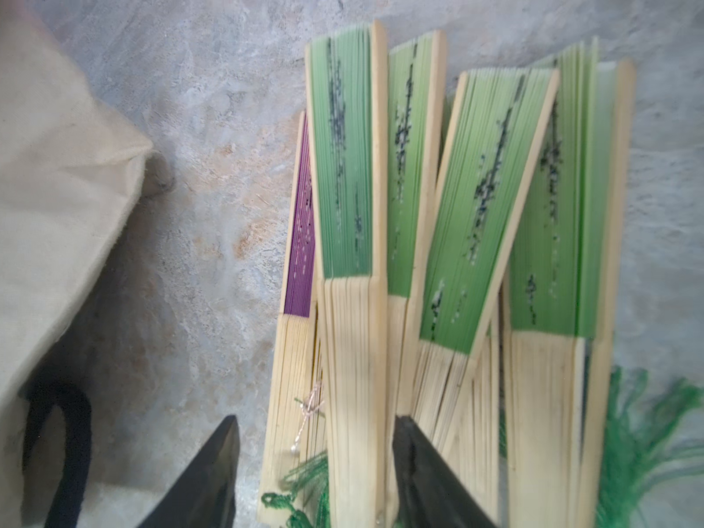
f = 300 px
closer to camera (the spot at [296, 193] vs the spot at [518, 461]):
the spot at [518, 461]
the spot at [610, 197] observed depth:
4.8 in
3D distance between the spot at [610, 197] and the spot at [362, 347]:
4.3 in
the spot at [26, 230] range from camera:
5.1 in
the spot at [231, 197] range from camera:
7.5 in
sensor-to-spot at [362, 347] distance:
5.0 in
